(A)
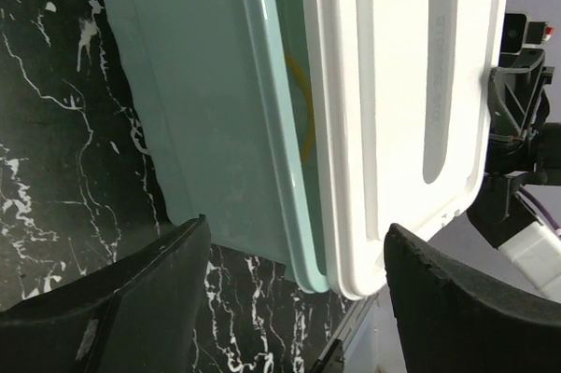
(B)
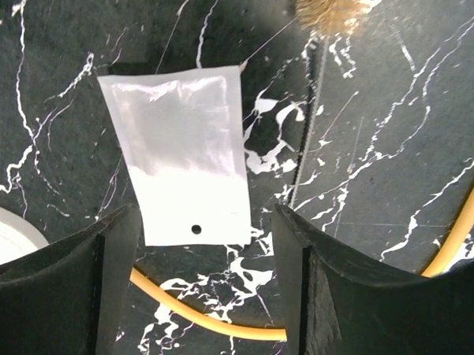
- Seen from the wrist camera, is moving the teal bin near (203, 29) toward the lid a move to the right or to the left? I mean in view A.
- Right
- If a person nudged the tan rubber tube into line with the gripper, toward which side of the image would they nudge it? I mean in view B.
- Left
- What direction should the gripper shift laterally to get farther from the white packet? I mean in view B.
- Right
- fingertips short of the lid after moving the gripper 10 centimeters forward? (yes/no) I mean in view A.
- Yes
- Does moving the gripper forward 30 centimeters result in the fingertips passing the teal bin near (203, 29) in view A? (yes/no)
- Yes
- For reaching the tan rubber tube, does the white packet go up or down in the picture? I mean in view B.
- Down
